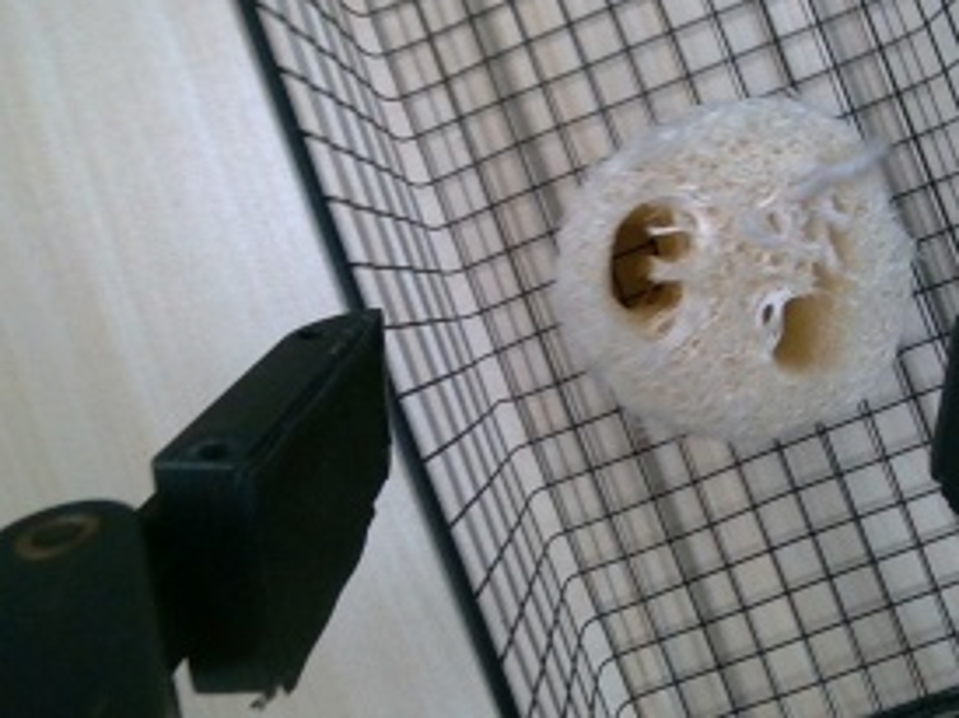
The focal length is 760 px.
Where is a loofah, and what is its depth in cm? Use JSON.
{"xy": [729, 292], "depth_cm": 13.3}
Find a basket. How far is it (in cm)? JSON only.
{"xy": [491, 19], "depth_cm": 21.6}
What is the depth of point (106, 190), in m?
0.225
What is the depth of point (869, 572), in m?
0.211
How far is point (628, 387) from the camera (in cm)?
13.7
